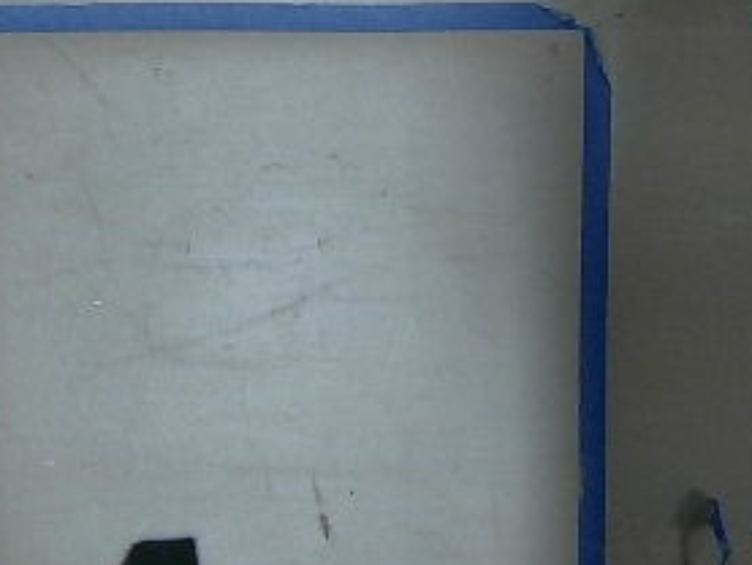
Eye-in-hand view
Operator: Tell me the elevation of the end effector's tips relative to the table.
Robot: ~302mm
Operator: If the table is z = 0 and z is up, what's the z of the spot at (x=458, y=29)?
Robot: ~0mm
